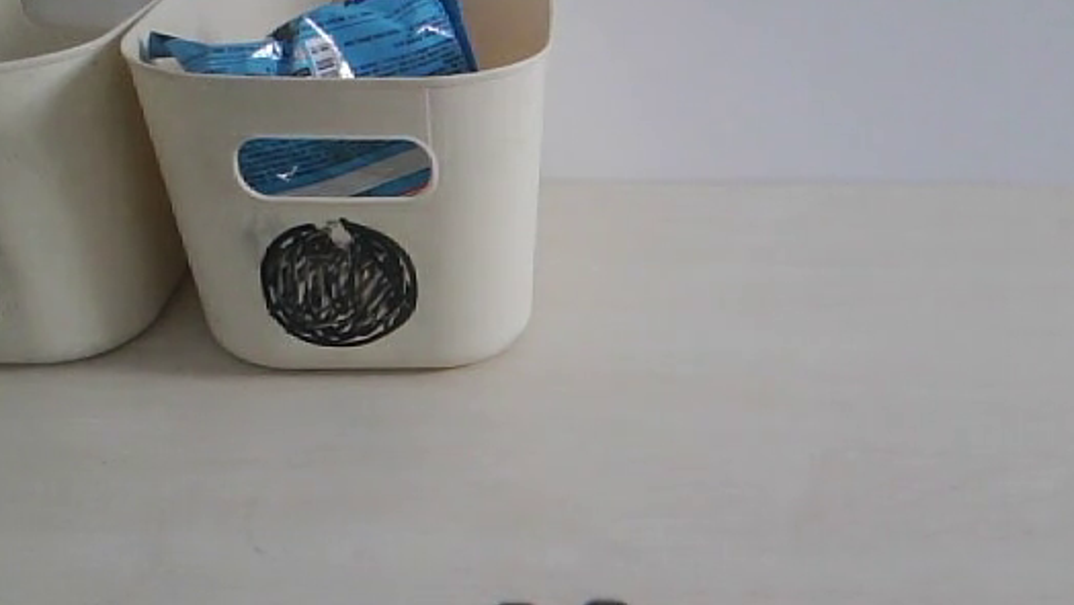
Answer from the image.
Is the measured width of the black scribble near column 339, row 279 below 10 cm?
yes
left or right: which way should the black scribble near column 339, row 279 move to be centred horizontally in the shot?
right
